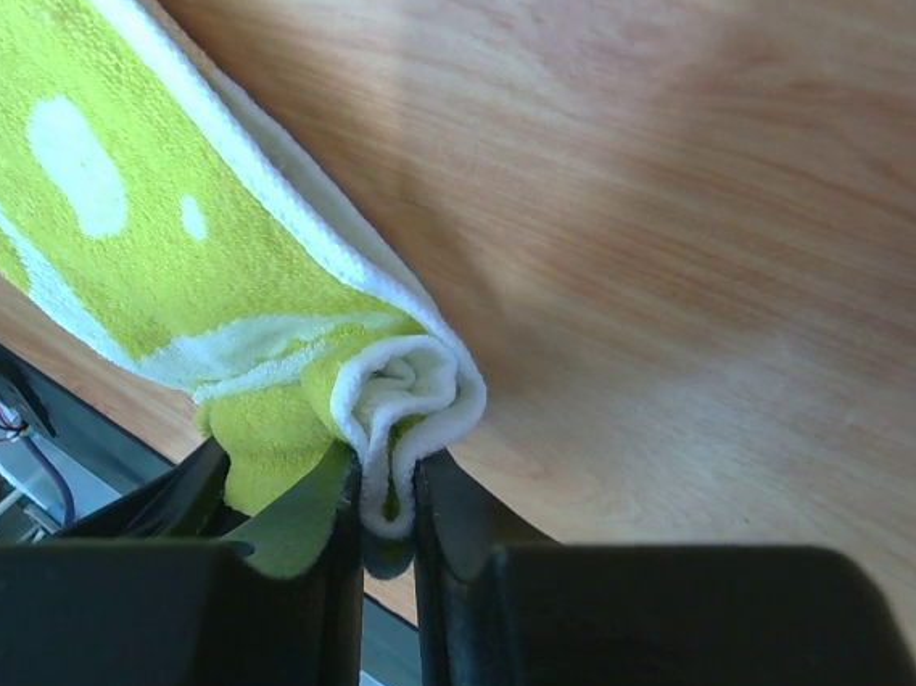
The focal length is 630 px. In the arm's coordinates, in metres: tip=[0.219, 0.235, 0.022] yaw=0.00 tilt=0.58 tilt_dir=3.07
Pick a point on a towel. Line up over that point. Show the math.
Towel: at (68, 131)
Where the gripper would land: (413, 402)
Error right in the picture ≈ -0.090 m
Error up in the picture ≈ 0.051 m
Picture right, in the arm's axes = (cos(yaw), sin(yaw)) = (cos(0.00), sin(0.00)) = (1.000, 0.000)
Picture up, in the arm's axes = (-sin(yaw), cos(yaw)) = (0.000, 1.000)
Move = error right · picture right + error up · picture up = -0.090 · (1.000, 0.000) + 0.051 · (0.000, 1.000) = (-0.090, 0.051) m
Goal = tip + move = (0.219, 0.235) + (-0.090, 0.051) = (0.129, 0.286) m
Length of the move = √((-0.090)² + 0.051²) = 0.103 m
Lined up already (within 0.02 m)? 0.103 ≥ 0.02, so no
